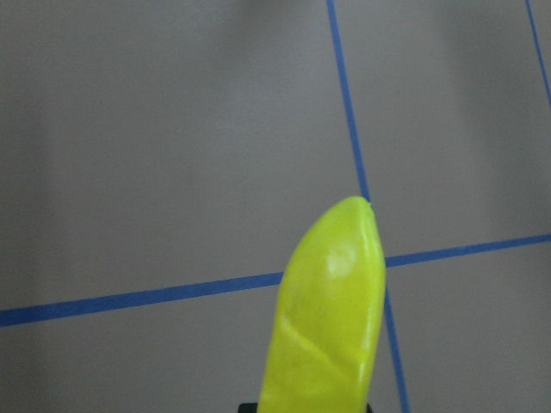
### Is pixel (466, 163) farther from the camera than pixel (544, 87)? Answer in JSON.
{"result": false}

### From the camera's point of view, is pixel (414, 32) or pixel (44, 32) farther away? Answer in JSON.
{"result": "pixel (414, 32)"}

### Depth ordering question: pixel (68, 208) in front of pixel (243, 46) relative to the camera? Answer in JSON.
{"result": true}

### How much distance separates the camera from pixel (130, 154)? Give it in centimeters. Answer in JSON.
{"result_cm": 30.0}

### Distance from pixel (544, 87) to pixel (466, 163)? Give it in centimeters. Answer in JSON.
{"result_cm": 24.1}

